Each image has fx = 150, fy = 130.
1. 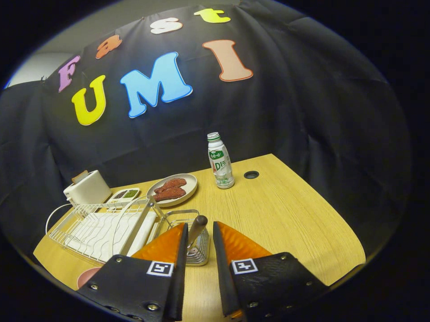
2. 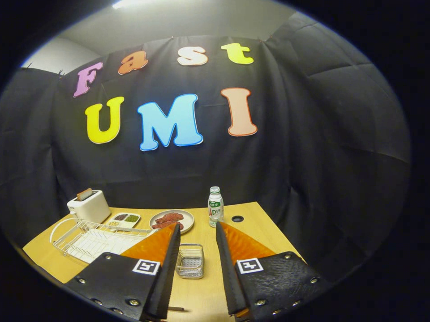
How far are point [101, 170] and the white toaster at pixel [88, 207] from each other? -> roughly 32.8 centimeters
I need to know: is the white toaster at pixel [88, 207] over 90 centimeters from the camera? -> no
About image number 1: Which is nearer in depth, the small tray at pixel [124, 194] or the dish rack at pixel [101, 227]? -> The closer one is the dish rack.
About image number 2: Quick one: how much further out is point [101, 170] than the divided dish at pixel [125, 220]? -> It's 14.2 centimeters farther away.
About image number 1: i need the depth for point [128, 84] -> About 54.9 centimeters.
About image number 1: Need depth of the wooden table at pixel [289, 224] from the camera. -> About 24.6 centimeters from the camera.
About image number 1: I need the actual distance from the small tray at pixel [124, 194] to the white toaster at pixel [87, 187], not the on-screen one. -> 18.6 centimeters
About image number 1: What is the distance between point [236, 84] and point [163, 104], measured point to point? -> Roughly 33.8 centimeters.
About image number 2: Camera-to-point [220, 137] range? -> 73.4 centimeters.
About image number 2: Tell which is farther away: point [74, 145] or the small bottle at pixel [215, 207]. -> Point [74, 145], it's more distant.
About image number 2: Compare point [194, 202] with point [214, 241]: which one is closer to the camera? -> That's point [214, 241].
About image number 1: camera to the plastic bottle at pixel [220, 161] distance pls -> Its depth is about 42.2 centimeters.
